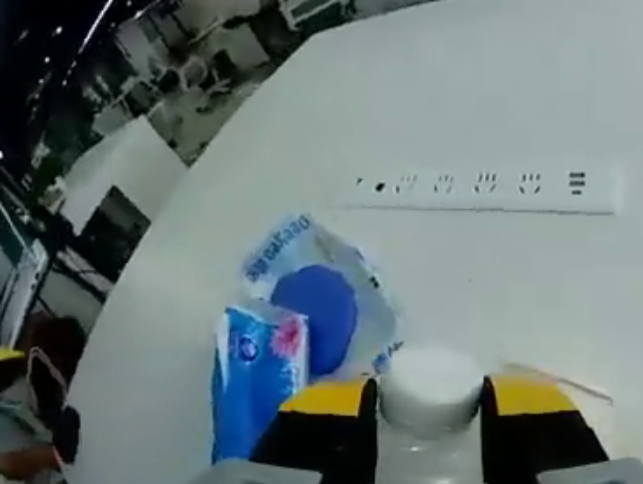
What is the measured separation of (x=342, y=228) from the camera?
15.28 inches

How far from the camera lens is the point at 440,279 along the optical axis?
0.949 ft

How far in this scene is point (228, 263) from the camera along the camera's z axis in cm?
46.4

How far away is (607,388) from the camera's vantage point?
0.554ft

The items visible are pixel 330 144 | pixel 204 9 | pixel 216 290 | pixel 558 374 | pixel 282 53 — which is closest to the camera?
pixel 558 374

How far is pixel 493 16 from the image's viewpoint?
531mm

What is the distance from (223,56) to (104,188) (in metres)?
3.144

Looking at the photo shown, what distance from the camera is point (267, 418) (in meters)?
0.268

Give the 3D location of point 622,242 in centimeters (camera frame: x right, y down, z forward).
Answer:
(22.2, 0.5, 21.1)

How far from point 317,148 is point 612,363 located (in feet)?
1.469

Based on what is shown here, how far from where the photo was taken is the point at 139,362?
1.496 ft

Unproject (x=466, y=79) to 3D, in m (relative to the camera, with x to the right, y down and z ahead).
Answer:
(0.189, -0.222, 0.441)

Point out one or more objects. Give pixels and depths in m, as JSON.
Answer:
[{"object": "flat packet", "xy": [323, 297], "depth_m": 0.325}, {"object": "white power strip", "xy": [479, 188], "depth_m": 0.321}]

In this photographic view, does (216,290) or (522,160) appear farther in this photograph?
(216,290)

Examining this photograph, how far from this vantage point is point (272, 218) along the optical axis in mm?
472

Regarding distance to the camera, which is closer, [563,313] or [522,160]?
[563,313]

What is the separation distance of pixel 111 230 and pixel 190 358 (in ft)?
6.425

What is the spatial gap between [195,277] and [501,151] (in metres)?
0.413
